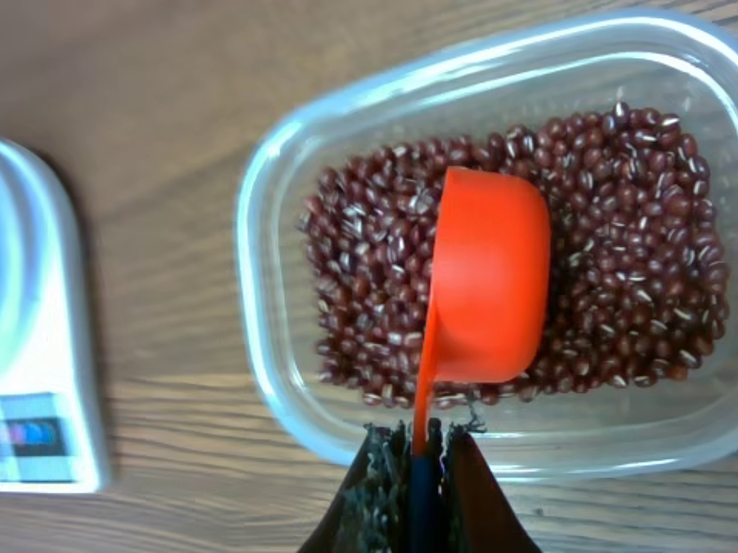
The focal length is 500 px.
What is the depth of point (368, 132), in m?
0.163
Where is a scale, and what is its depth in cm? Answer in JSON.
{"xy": [26, 427], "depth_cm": 29.7}
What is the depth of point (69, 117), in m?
0.308
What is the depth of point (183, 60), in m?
0.272
